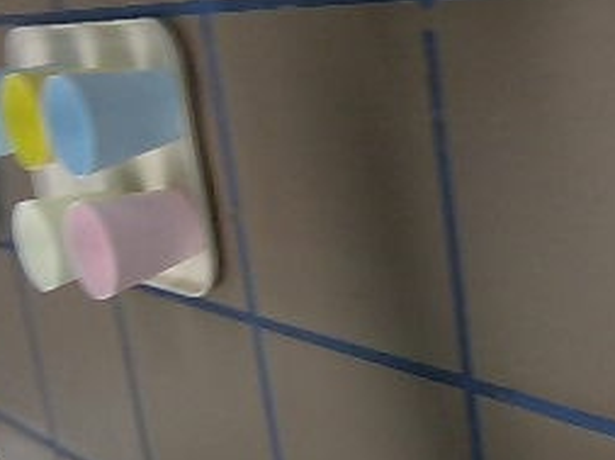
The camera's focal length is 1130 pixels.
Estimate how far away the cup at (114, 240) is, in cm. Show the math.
Actual span ≈ 10.2 cm
Opposite edges: (70, 257), (196, 212)
Span in the image = √((196 - 70)² + (257 - 212)²) = 134 px
Depth = focal length × actual span / span in the image = 1130 × 10.2 / 134 = 86.0 cm
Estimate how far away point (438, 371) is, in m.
0.716
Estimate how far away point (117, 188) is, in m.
0.978
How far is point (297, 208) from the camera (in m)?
0.785
